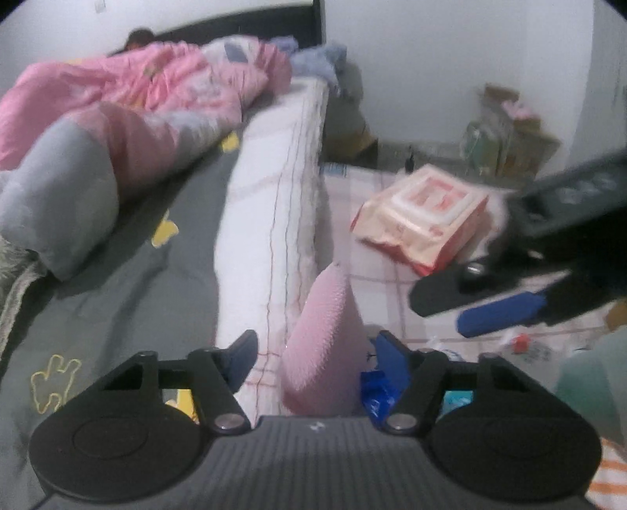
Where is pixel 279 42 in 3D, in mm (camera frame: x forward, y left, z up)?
(1179, 196, 1168)

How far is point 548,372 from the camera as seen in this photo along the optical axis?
0.169 meters

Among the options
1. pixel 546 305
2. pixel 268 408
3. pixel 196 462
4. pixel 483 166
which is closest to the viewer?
pixel 196 462

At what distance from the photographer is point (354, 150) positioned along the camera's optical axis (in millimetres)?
1263

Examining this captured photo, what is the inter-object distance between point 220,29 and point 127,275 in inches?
64.20

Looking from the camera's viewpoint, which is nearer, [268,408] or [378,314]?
[268,408]

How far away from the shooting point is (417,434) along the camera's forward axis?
57 mm

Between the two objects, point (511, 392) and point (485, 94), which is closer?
point (511, 392)

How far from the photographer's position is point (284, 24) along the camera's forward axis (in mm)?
1166

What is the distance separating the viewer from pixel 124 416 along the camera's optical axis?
52 millimetres

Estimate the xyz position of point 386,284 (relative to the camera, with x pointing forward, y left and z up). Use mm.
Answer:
(311, -74, -18)

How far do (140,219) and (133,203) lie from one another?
0.057 m

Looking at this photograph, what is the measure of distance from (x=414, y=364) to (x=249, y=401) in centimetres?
11.3

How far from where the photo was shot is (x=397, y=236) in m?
0.312

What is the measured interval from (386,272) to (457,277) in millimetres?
209

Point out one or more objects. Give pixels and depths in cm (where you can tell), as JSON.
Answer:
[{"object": "grey cushion", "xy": [58, 204]}, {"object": "pink foam block", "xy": [321, 345], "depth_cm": 16.0}, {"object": "pink quilt", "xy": [129, 90], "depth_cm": 57.4}]

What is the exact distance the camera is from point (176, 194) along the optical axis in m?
0.387

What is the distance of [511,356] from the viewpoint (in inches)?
7.60
